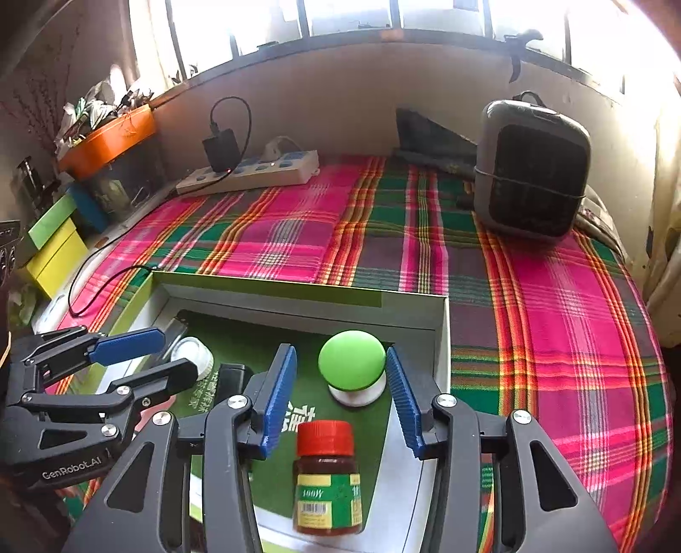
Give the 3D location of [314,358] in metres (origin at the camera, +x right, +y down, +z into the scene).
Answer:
(-0.016, 0.046, 0.160)

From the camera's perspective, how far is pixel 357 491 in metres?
0.09

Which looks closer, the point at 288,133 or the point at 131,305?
the point at 131,305

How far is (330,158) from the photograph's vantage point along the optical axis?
39.4 cm

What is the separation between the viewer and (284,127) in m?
0.39

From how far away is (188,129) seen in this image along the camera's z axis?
411mm

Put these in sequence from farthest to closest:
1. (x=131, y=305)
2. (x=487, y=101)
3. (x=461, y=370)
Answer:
(x=487, y=101)
(x=131, y=305)
(x=461, y=370)

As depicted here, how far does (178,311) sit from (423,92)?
412 mm

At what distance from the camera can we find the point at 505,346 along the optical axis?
14.9 centimetres

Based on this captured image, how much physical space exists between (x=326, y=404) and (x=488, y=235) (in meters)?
0.21

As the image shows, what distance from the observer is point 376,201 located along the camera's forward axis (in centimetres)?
28.6

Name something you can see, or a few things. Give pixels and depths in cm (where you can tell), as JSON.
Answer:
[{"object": "orange tray", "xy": [111, 141]}, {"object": "shallow green-rimmed box", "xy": [277, 285], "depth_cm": 16.4}, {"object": "grey heater", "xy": [532, 170], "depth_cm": 16.4}, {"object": "red-capped bottle", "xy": [326, 472], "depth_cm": 8.9}]

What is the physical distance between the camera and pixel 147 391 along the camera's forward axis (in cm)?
9.4

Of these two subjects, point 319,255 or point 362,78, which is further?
point 362,78

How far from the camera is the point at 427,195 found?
0.943 feet

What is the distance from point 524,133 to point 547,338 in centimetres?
16.4

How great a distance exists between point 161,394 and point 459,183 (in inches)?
14.66

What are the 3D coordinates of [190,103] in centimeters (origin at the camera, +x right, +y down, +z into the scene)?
(-29.8, -36.6, 36.8)
